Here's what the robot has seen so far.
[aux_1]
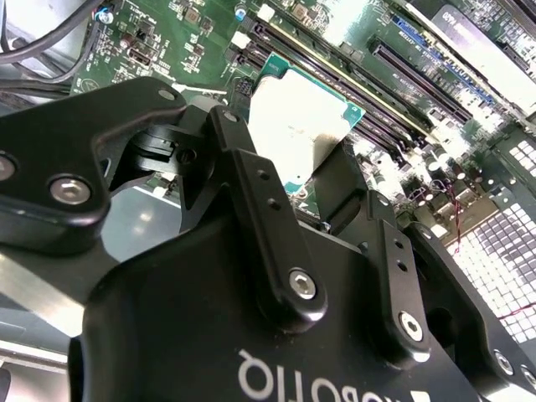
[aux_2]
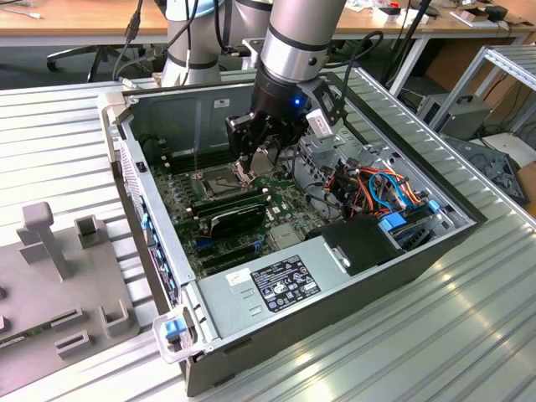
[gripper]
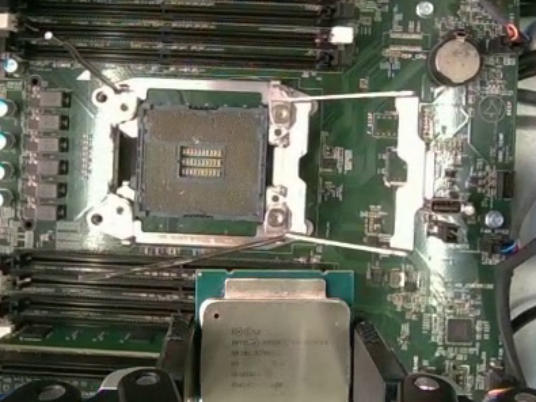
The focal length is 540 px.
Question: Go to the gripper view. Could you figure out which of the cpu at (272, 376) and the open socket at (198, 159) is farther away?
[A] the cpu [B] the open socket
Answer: B

